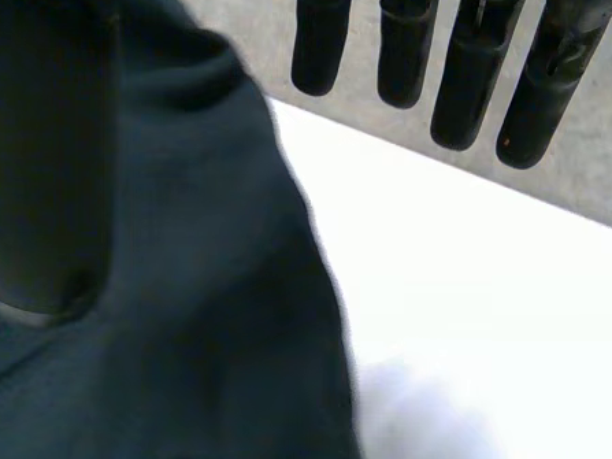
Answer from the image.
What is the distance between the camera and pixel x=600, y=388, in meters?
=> 0.319 meters
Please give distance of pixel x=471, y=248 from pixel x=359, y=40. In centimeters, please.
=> 37.6 centimeters
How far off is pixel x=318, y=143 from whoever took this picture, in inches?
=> 25.7 inches
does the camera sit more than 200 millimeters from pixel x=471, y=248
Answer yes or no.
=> Yes
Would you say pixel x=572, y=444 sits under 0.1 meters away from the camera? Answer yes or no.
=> No
